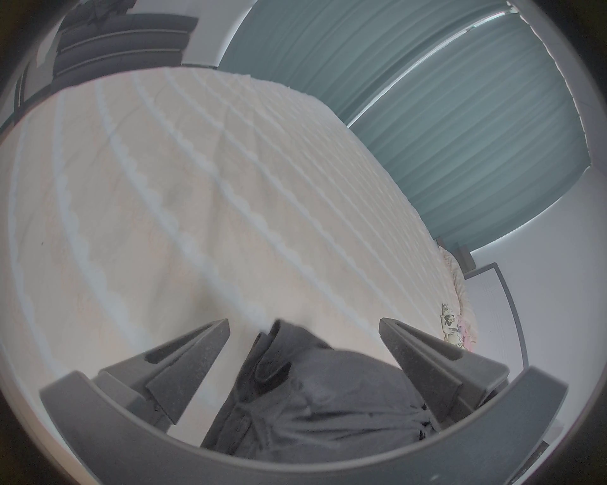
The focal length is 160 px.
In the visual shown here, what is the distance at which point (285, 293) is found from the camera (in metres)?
0.168

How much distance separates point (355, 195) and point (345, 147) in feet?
1.045

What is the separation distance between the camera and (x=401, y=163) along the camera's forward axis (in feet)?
3.885

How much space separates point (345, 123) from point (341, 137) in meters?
0.770

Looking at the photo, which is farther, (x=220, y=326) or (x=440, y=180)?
(x=440, y=180)

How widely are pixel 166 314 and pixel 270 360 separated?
9.2 cm

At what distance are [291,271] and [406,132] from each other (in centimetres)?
149.6

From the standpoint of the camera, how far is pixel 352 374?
5.97 inches

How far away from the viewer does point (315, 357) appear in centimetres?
14.2

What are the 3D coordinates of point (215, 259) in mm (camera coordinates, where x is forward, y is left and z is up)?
(139, 79, -15)

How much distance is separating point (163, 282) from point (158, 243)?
0.109ft

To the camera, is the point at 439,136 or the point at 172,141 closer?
the point at 172,141

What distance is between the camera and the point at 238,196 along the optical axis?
184mm

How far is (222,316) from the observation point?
122 millimetres

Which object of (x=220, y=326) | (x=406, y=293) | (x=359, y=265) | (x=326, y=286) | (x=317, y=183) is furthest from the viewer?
(x=406, y=293)

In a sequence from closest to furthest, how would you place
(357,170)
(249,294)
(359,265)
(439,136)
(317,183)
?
1. (249,294)
2. (359,265)
3. (317,183)
4. (357,170)
5. (439,136)

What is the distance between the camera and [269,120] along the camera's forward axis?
32.2cm

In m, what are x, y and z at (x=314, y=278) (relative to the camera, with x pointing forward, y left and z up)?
(0.201, -0.014, -0.045)

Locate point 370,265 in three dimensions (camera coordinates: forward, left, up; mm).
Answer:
(299, -130, -43)

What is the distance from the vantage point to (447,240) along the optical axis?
140.6 cm

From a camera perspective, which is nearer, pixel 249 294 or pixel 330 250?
pixel 249 294

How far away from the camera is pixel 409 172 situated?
119.8 centimetres

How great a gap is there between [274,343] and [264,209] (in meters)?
0.149
